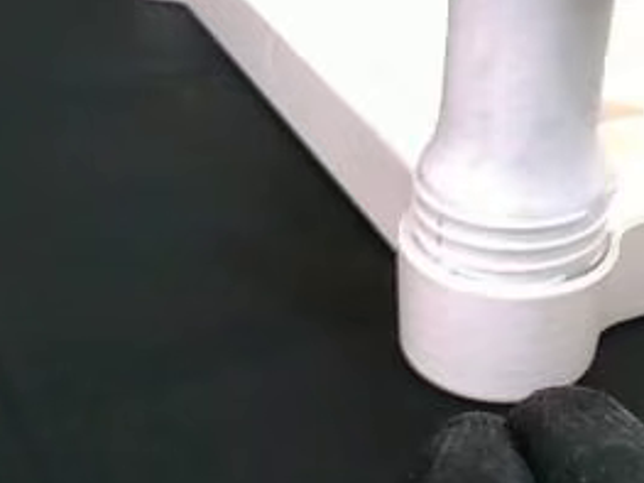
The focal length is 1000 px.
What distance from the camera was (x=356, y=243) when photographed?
0.31 m

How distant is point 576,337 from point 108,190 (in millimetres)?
167

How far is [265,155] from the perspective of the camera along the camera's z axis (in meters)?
0.36

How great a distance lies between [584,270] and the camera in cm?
23.5

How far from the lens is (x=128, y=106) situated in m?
0.39

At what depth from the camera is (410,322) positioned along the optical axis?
0.25 m

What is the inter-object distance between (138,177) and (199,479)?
139mm

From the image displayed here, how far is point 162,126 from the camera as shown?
14.75 inches

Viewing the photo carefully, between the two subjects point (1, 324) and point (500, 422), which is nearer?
point (500, 422)

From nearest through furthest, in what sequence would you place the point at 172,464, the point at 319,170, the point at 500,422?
the point at 500,422 < the point at 172,464 < the point at 319,170

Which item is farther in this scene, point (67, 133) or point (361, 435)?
point (67, 133)

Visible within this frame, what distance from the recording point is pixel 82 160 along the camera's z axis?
0.35 m

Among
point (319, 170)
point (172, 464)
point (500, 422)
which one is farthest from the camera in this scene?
point (319, 170)

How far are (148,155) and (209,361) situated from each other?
0.11 metres

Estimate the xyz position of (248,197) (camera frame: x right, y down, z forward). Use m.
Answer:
(-0.023, -0.014, 0.333)

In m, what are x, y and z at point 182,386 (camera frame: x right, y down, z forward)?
(-0.035, 0.037, 0.258)

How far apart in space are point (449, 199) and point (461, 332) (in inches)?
1.34

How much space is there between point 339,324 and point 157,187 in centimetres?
9.3

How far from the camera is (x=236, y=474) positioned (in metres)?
0.23

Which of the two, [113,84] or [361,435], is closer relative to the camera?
[361,435]

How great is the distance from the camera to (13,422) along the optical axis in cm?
24.7

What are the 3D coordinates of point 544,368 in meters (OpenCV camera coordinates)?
(0.056, 0.032, 0.245)
